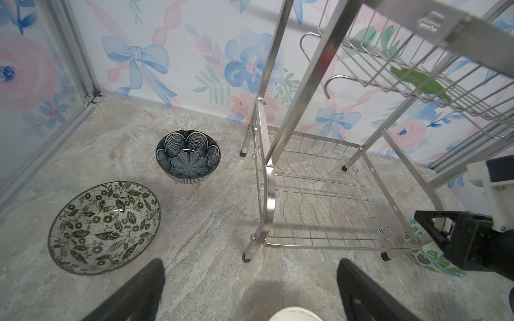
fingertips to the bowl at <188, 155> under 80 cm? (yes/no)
yes
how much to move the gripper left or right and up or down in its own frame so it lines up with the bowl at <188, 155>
left 13.4 cm / down 6.9 cm
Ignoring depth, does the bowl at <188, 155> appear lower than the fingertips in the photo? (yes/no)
no
